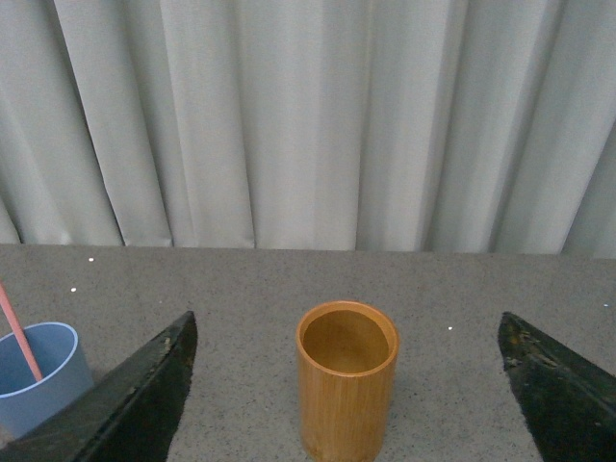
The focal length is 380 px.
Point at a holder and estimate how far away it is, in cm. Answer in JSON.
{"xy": [346, 389], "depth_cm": 28.3}
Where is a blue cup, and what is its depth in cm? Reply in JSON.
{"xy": [54, 393], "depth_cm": 30.9}
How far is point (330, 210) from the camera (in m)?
0.610
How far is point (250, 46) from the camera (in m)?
0.514
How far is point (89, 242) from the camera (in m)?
0.660
